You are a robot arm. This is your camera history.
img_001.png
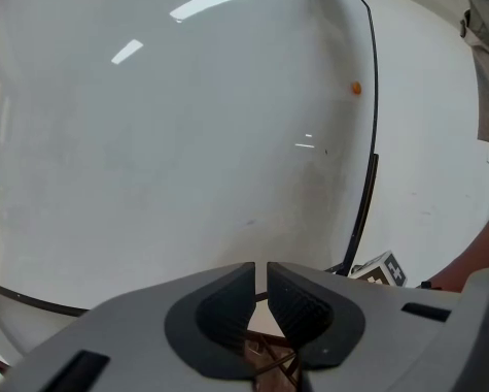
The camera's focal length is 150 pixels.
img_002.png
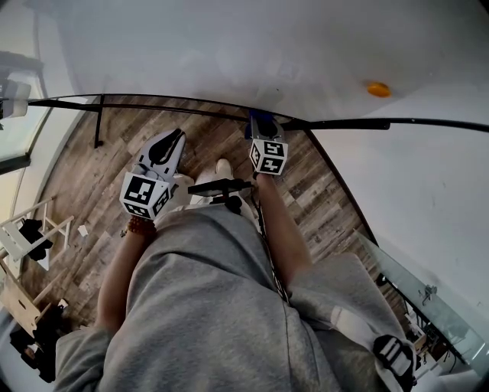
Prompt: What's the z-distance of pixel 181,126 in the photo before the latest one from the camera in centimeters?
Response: 15.5 centimeters

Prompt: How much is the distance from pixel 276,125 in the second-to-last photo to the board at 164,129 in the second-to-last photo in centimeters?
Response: 13.8 centimeters

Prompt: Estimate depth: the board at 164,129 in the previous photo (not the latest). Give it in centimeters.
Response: 14.9 centimeters

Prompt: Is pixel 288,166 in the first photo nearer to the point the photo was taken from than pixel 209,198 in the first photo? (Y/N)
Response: N

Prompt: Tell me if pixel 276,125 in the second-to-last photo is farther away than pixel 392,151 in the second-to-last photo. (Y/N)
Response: N

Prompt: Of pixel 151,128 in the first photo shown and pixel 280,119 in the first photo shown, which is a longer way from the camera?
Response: Pixel 280,119 in the first photo shown

